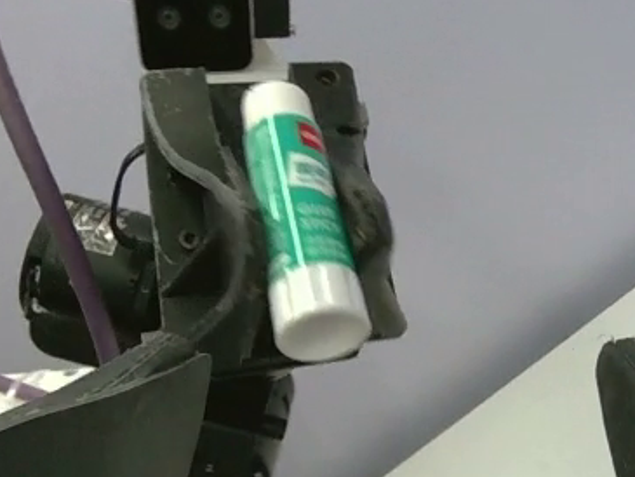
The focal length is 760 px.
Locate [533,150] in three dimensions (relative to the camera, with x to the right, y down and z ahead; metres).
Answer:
(0.227, -0.092, 0.775)

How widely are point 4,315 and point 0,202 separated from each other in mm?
104

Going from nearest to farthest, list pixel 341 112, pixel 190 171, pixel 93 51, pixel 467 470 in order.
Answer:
pixel 190 171, pixel 341 112, pixel 93 51, pixel 467 470

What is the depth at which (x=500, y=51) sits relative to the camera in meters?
0.740

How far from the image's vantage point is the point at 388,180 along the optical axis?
0.754 metres

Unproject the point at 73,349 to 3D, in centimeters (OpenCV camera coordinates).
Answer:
(-10.5, 4.9, 34.3)

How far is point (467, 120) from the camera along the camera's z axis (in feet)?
2.467

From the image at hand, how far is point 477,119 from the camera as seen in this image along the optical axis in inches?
29.66

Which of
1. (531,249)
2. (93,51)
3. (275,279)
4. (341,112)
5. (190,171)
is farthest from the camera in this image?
(531,249)

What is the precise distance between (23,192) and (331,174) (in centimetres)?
56.8

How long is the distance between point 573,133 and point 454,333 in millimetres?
249

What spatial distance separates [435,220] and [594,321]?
8.36 inches

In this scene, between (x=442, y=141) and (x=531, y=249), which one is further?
(x=531, y=249)

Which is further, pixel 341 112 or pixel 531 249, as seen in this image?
pixel 531 249

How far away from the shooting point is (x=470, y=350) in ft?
2.701

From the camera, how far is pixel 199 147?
9.02 inches

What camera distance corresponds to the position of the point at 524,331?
0.830 m

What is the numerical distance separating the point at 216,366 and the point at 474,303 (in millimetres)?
618

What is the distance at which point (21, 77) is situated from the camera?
666 millimetres

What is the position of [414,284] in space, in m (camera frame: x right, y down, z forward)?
(0.104, 0.049, 0.788)

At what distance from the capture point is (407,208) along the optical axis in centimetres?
76.4

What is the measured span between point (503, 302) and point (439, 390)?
0.122 meters

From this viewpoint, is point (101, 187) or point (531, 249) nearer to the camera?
point (101, 187)
